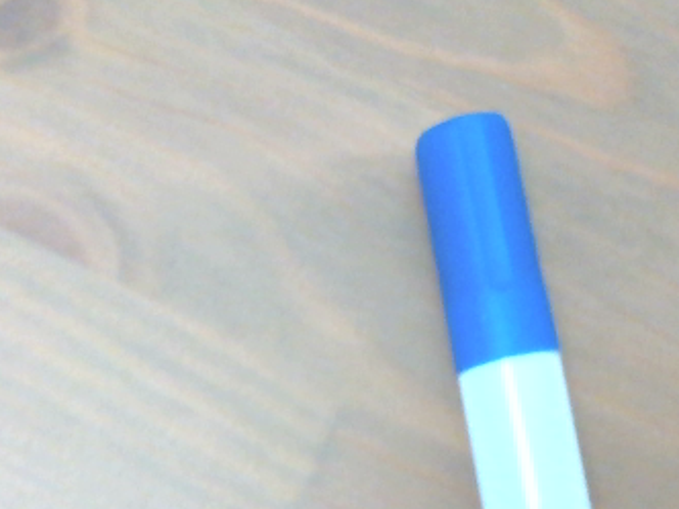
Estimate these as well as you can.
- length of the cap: 36 mm
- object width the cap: 14 mm
